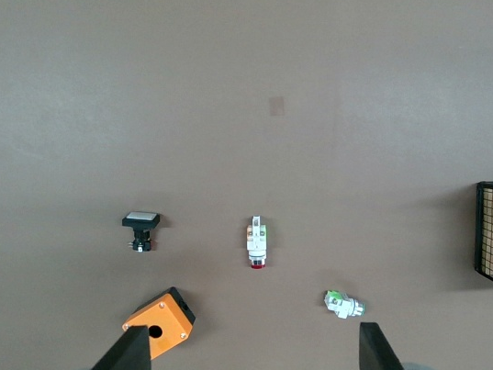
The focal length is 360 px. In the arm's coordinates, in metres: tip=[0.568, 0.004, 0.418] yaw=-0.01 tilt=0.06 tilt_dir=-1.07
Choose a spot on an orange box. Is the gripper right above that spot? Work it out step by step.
Orange box: pixel (167, 315)
Spot straight below the gripper: (265, 199)
Gap right in the picture ≈ -0.152 m
Gap up in the picture ≈ -0.165 m
Picture right, in the arm's axes = (cos(yaw), sin(yaw)) = (cos(-0.01), sin(-0.01)) = (1.000, -0.010)
Picture up, in the arm's axes = (-sin(yaw), cos(yaw)) = (0.010, 1.000)
Move = gap right * picture right + gap up * picture up = -0.152 * (1.000, -0.010) + (-0.165) * (0.010, 1.000) = (-0.154, -0.163) m
New position = tip + move = (0.568, 0.004) + (-0.154, -0.163) = (0.414, -0.159) m
Distance to move = sqrt((-0.154)^2 + (-0.163)^2) = 0.224 m
Lined up (within 0.02 m)? 0.224 >= 0.02, so no
